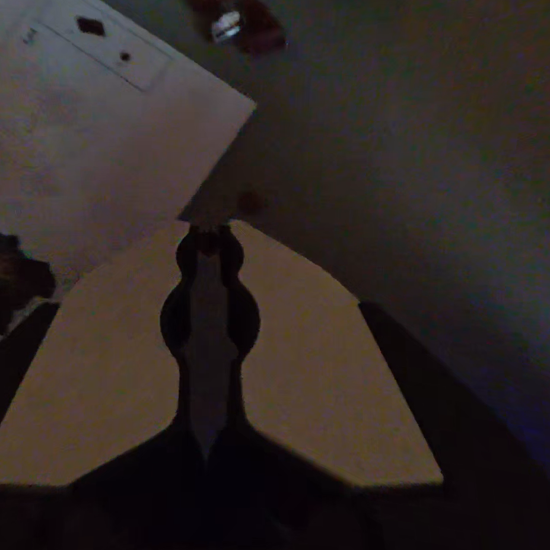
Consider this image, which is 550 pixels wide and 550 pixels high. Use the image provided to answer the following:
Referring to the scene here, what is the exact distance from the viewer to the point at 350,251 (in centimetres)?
18.3

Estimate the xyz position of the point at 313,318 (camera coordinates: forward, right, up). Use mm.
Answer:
(93, 6, -8)

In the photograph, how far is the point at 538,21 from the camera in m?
0.197

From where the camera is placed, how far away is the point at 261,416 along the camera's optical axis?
7.3 cm

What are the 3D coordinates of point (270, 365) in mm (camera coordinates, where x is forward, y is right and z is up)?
(82, -2, -15)

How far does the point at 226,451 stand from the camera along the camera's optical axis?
6.76 inches

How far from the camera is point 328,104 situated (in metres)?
0.186

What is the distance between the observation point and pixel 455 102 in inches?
7.53

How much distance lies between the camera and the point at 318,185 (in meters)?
0.183

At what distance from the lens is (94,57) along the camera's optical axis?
0.176 m

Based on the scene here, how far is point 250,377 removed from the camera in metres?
0.079

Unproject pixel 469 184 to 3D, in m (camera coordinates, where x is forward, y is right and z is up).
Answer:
(0.189, 0.071, 0.034)
